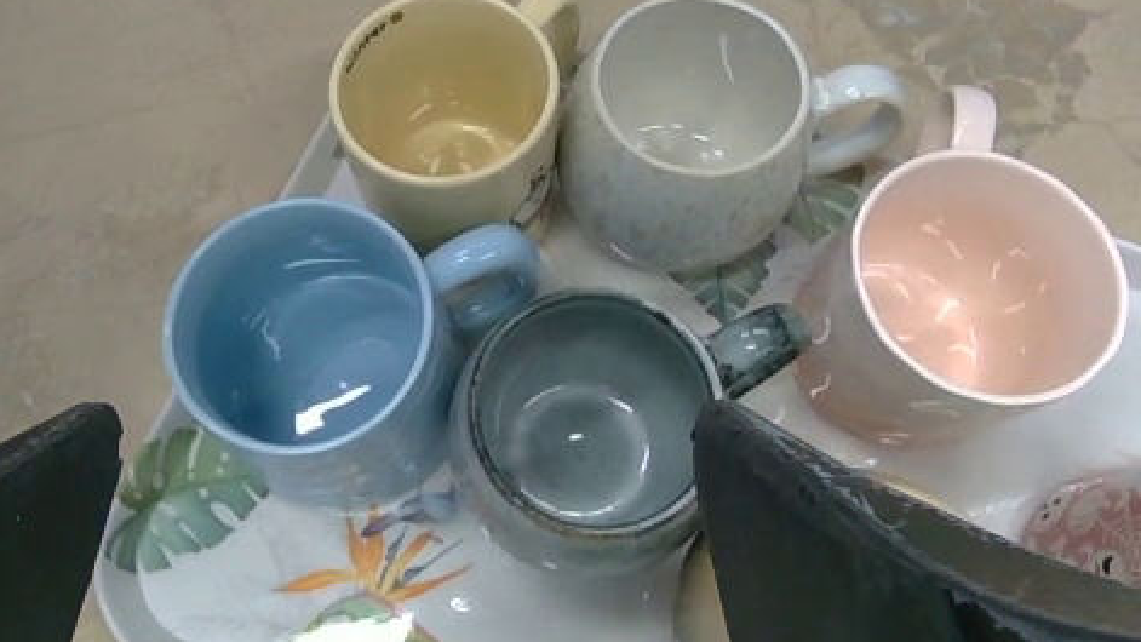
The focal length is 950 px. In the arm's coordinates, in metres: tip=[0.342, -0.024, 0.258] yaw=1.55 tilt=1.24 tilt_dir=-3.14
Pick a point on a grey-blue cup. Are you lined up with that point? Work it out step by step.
Grey-blue cup: pixel (580, 393)
Where the gripper would land if lowered straight down: (472, 574)
Gap right in the picture ≈ 0.043 m
Gap up in the picture ≈ 0.065 m
Picture right, in the arm's axes = (cos(yaw), sin(yaw)) = (cos(1.55), sin(1.55)) = (0.021, 1.000)
Picture up, in the arm's axes = (-sin(yaw), cos(yaw)) = (-1.000, 0.021)
Move = gap right * picture right + gap up * picture up = 0.043 * (0.021, 1.000) + 0.065 * (-1.000, 0.021) = (-0.064, 0.044) m
New position = tip + move = (0.342, -0.024) + (-0.064, 0.044) = (0.278, 0.020) m
Length of the move = sqrt((-0.064)^2 + 0.044^2) = 0.078 m
Lined up (within 0.02 m)? 0.078 >= 0.02, so no
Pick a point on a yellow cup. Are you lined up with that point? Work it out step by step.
Yellow cup: pixel (446, 78)
Where the gripper would land if lowered straight down: (472, 574)
Gap right in the picture ≈ -0.006 m
Gap up in the picture ≈ 0.180 m
Picture right, in the arm's axes = (cos(yaw), sin(yaw)) = (cos(1.55), sin(1.55)) = (0.021, 1.000)
Picture up, in the arm's axes = (-sin(yaw), cos(yaw)) = (-1.000, 0.021)
Move = gap right * picture right + gap up * picture up = -0.006 * (0.021, 1.000) + 0.180 * (-1.000, 0.021) = (-0.180, -0.002) m
New position = tip + move = (0.342, -0.024) + (-0.180, -0.002) = (0.162, -0.026) m
Length of the move = sqrt((-0.180)^2 + (-0.002)^2) = 0.180 m
Lined up (within 0.02 m)? 0.180 >= 0.02, so no
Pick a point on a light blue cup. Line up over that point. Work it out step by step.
Light blue cup: pixel (316, 337)
Where the gripper would land if lowered straight down: (472, 574)
Gap right in the picture ≈ -0.063 m
Gap up in the picture ≈ 0.091 m
Picture right, in the arm's axes = (cos(yaw), sin(yaw)) = (cos(1.55), sin(1.55)) = (0.021, 1.000)
Picture up, in the arm's axes = (-sin(yaw), cos(yaw)) = (-1.000, 0.021)
Move = gap right * picture right + gap up * picture up = -0.063 * (0.021, 1.000) + 0.091 * (-1.000, 0.021) = (-0.092, -0.061) m
New position = tip + move = (0.342, -0.024) + (-0.092, -0.061) = (0.250, -0.085) m
Length of the move = sqrt((-0.092)^2 + (-0.061)^2) = 0.110 m
Lined up before moving (within 0.02 m)? 0.110 >= 0.02, so no
